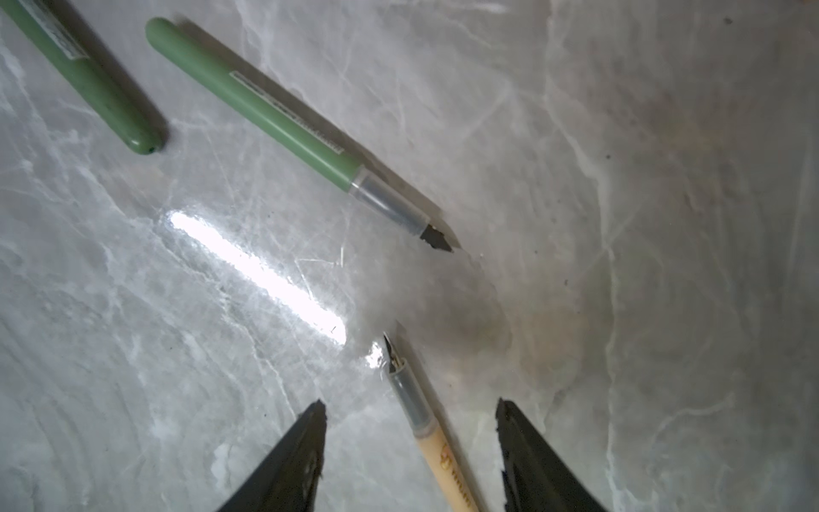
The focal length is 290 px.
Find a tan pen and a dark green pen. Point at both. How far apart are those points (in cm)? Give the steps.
Tan pen: pixel (428, 432), depth ≈ 12.3 cm
Dark green pen: pixel (226, 82), depth ≈ 9.6 cm
Offset across the image ≈ 14.3 cm
Depth offset = 12.3 − 9.6 = 2.7 cm
Total distance = √(offset across the image² + depth offset²) = √(14.3² + 2.7²) = 14.6 cm
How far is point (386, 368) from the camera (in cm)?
12.4
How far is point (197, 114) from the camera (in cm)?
10.5
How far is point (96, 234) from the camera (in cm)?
11.4
